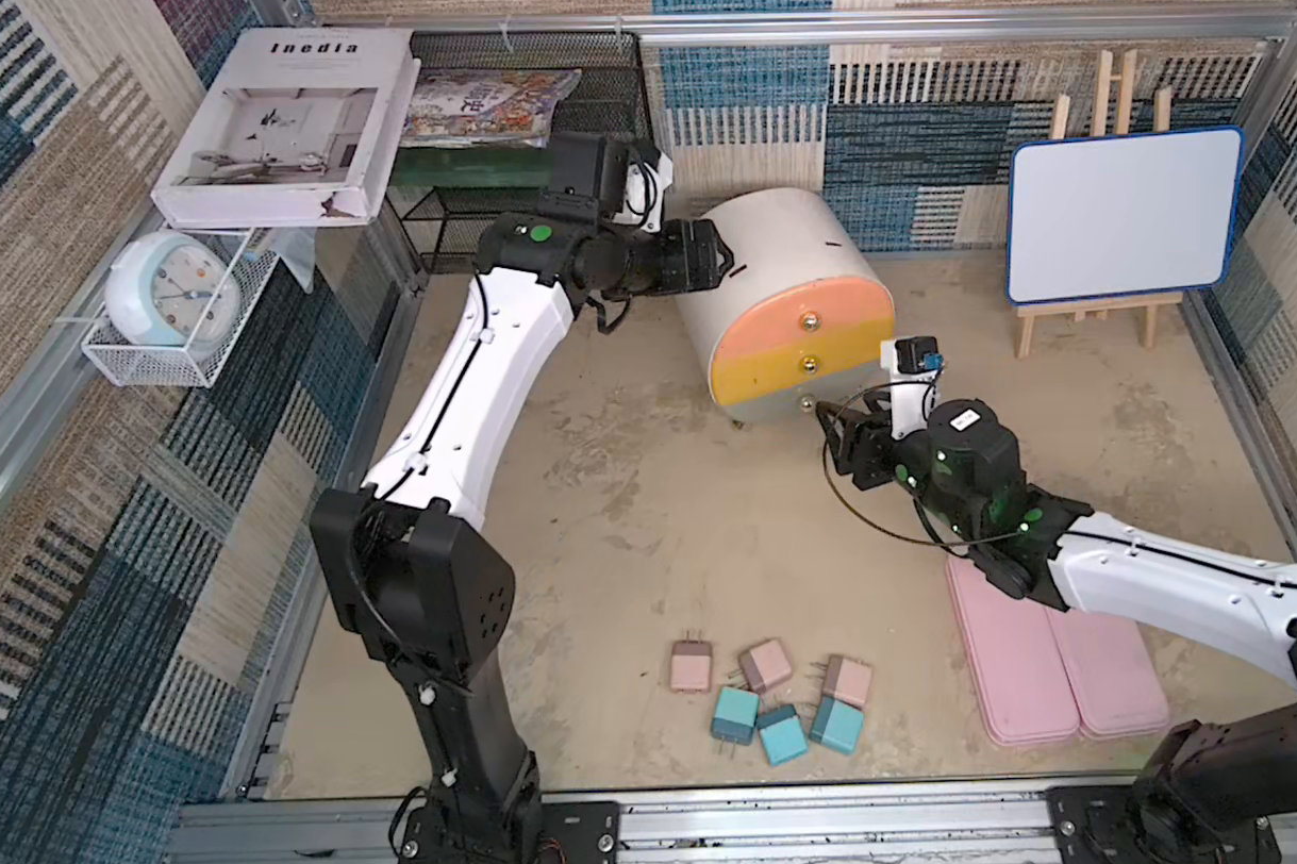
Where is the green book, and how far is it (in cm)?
(448, 167), 97.3 cm
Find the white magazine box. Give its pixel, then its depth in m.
(312, 120), 0.772 m
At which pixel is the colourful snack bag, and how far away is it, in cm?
(448, 108), 85.7 cm
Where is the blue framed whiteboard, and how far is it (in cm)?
(1090, 216), 103.0 cm
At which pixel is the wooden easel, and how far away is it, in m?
(1029, 315), 1.078 m
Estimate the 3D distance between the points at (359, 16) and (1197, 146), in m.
1.038
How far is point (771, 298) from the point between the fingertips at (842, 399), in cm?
12.9
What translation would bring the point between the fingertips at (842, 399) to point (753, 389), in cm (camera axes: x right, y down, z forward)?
-9.3, -0.3, 10.3
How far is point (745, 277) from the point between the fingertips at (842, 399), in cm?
17.2
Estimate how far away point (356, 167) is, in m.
0.727
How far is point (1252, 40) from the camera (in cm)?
99.7
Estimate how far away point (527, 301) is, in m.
0.555
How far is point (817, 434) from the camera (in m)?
1.040
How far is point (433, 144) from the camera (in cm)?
82.9
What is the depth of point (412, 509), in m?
0.473
